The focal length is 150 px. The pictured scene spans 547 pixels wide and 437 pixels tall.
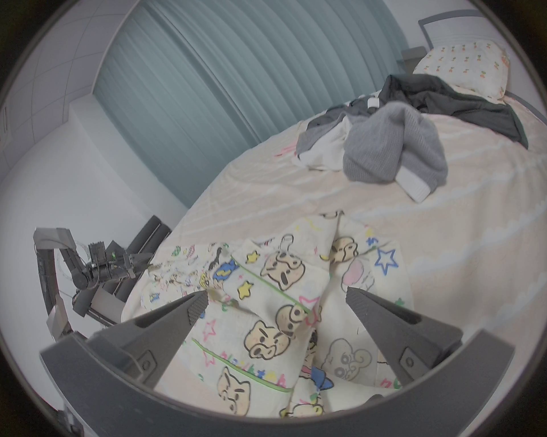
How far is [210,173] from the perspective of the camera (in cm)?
174.2

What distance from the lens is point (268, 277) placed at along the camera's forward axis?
0.150m

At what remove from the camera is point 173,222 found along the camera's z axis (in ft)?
6.520

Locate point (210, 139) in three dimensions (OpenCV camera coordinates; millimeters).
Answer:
(-693, -865, 1426)

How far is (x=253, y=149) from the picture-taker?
1.120 m

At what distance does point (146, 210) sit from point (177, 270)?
82.40 inches

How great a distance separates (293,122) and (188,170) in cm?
143.1

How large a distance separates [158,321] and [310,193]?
27.4 centimetres

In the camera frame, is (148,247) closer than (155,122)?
No

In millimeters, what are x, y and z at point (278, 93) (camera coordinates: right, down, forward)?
(46, -1080, 1043)

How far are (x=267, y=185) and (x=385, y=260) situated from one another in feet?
1.103

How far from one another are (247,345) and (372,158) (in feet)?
0.882

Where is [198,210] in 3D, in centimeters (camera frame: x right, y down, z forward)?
(-38.1, -4.0, 70.3)

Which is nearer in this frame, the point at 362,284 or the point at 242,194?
the point at 362,284

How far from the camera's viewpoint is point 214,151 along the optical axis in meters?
1.521

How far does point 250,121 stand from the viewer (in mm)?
1244

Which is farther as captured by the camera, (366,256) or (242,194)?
(242,194)

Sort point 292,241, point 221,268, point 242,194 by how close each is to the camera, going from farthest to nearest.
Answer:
point 242,194 → point 221,268 → point 292,241

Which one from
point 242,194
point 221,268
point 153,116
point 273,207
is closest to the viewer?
point 221,268

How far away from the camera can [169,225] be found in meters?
1.924

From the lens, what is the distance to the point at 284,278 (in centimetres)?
14.0

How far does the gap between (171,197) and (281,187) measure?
2.334 metres

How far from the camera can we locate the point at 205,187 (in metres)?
1.899
